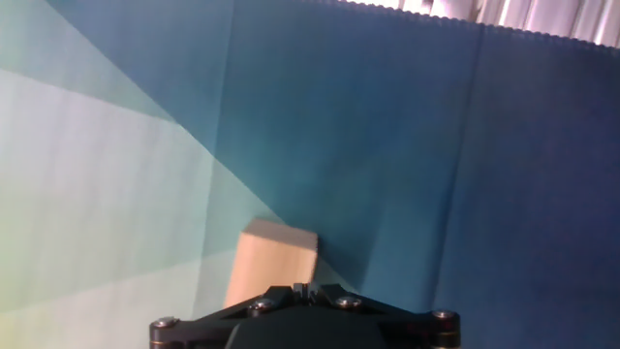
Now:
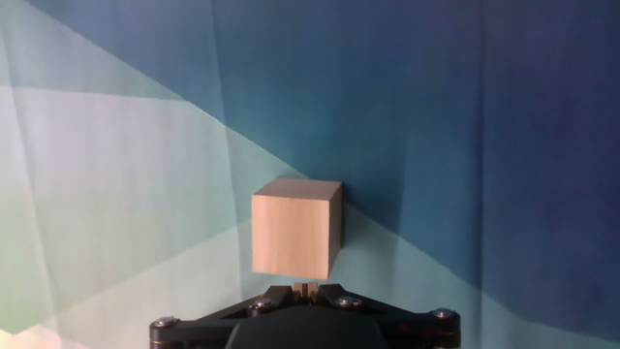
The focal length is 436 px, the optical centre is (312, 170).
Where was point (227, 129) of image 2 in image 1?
[215, 161]
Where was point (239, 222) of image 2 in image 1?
[206, 255]
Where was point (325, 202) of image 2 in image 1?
[312, 252]
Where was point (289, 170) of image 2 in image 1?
[268, 213]
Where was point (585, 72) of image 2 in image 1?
[535, 180]
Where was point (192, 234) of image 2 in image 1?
[149, 258]
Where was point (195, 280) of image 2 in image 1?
[139, 308]
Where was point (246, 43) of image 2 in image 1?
[254, 85]
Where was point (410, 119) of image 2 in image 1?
[390, 188]
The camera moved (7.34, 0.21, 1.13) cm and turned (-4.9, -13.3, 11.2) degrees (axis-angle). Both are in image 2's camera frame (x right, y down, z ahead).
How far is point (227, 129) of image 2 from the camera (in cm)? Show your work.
In image 1: (215, 161)
Lens distortion: small
With the camera's turn undone = (215, 161) rotated by (4.9, 13.3, -11.2) degrees = (314, 133)
Shift in x = 314 - 227 = 87 px
Pixels from centre = 314 - 312 = 2 px
Depth = (focal length × move right - pixels from centre × move ahead) / shift = (436 × 7.34 - 2 × 1.13) / 87 = (3200.24 - 2.26) / 87 = 3197.98 / 87 = 36.8 cm
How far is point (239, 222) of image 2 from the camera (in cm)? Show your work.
In image 1: (206, 255)
Lens distortion: small
With the camera's turn undone = (206, 255) rotated by (4.9, 13.3, -11.2) degrees = (323, 224)
Shift in x = 323 - 239 = 84 px
Pixels from centre = 323 - 312 = 11 px
Depth = (focal length × move right - pixels from centre × move ahead) / shift = (436 × 7.34 - 11 × 1.13) / 84 = (3200.24 - 12.43) / 84 = 3187.81 / 84 = 38.0 cm
